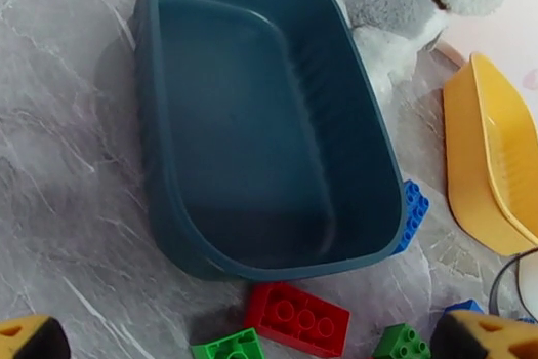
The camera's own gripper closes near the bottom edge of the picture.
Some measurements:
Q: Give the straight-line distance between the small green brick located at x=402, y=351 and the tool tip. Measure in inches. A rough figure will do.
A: 9 in
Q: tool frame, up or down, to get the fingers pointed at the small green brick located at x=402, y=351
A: down
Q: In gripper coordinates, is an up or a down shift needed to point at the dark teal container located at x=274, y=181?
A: down
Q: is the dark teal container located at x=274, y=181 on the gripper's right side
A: yes
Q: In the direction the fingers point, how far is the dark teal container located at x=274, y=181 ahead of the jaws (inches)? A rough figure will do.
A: 8 in
